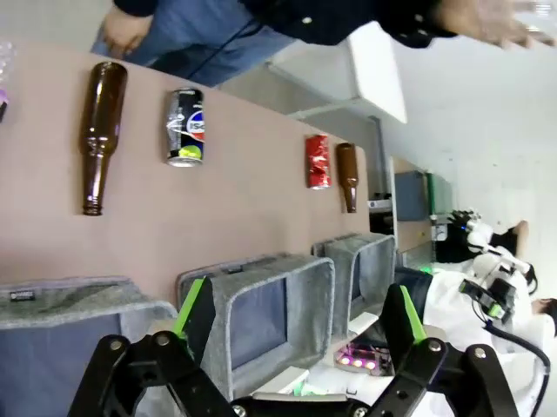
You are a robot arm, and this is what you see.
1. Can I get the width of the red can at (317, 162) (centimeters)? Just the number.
5.5
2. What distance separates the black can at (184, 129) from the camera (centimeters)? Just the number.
43.3
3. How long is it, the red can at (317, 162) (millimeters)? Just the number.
125
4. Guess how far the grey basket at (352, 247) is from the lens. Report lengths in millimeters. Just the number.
714
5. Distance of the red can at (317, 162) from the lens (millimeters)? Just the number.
718
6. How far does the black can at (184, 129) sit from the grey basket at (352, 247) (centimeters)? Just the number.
46.3
